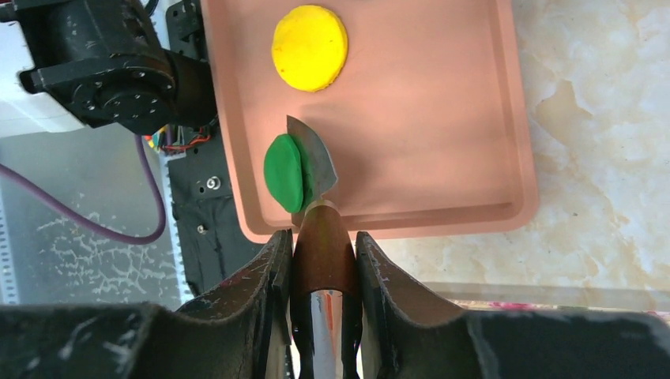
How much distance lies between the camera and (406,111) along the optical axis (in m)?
0.252

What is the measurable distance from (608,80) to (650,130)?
0.040 metres

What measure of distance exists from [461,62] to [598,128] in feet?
0.320

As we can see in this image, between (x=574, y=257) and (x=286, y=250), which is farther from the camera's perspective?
(x=574, y=257)

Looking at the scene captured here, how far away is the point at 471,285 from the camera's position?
25.8 cm

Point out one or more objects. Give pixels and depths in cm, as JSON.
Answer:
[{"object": "tray", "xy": [443, 142], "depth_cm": 24.5}, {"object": "spatula", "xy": [318, 158], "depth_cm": 24.0}, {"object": "wrapper", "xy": [283, 172], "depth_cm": 26.8}]

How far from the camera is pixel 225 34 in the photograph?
302 mm

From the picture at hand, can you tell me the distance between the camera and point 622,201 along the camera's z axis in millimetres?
216

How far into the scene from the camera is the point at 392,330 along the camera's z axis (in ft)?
0.172

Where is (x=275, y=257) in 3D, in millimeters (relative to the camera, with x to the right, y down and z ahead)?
(-19, 21, 108)

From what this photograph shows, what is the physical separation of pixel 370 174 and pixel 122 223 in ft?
1.039

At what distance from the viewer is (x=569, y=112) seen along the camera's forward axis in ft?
0.735

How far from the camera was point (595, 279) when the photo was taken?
22.6 centimetres

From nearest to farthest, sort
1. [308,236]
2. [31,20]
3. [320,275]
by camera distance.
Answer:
[320,275], [308,236], [31,20]

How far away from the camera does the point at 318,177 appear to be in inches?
9.34

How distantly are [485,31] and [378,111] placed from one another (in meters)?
0.089

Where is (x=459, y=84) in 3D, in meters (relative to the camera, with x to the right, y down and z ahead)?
(0.086, -0.075, 0.237)

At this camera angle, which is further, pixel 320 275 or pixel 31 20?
pixel 31 20
